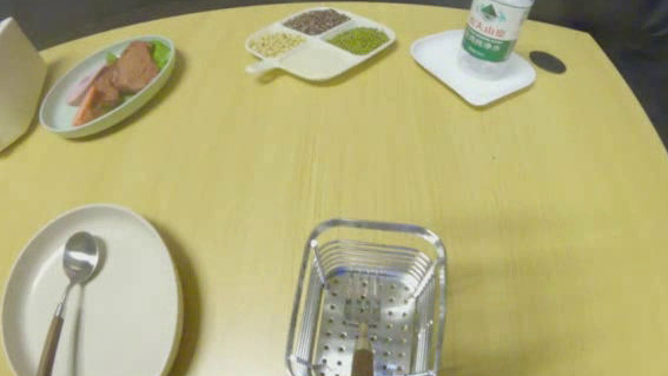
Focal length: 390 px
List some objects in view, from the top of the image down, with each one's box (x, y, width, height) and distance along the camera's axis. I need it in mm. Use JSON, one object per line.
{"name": "white divided tray", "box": [244, 6, 153, 75], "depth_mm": 411}
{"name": "sliced meat", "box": [114, 41, 45, 53], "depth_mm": 384}
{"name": "sliced meat", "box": [92, 60, 28, 45], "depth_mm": 368}

